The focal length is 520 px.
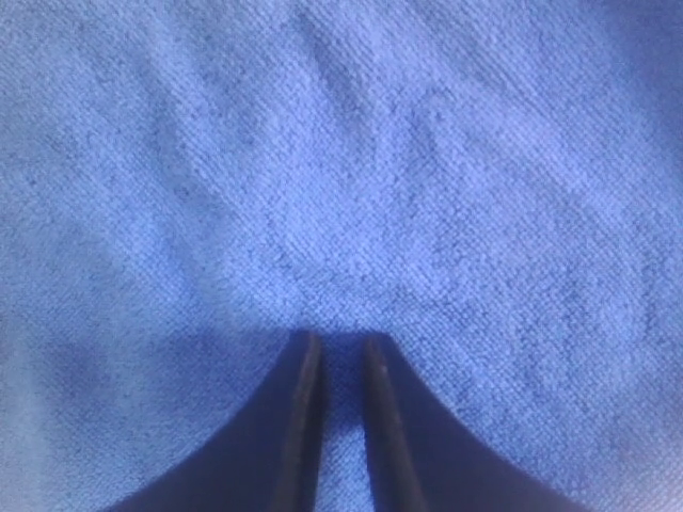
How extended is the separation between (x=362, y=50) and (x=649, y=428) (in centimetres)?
9.4

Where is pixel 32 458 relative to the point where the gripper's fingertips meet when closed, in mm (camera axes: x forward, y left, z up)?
(0, 71, -17)

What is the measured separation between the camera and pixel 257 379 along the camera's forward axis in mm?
112

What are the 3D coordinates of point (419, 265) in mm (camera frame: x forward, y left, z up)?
(106, -16, -6)

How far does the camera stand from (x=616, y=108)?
98 mm

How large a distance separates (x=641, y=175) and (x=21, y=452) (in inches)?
5.67

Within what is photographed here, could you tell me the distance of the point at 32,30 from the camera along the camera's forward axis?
0.105 metres

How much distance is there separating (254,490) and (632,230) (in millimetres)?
83

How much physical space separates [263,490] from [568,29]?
0.298 feet

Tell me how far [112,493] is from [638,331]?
11.8 centimetres

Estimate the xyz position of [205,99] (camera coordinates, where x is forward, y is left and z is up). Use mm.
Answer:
(104, 27, 27)

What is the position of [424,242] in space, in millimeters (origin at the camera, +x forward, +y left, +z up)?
(105, -17, -1)

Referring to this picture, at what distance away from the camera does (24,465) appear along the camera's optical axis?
0.121 metres

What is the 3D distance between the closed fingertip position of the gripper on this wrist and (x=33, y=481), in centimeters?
7.5

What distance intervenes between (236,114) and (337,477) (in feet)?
0.262

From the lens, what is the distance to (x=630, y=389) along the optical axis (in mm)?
106

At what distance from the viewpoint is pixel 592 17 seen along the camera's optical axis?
0.096 m

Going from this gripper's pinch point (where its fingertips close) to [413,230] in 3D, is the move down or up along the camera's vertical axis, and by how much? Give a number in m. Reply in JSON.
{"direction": "up", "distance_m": 0.035}

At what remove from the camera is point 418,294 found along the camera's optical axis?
107mm

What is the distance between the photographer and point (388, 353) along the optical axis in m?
0.104

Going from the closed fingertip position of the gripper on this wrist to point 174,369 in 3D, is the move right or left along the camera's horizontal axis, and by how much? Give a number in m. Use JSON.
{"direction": "left", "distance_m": 0.037}

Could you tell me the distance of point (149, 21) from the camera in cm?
10.3
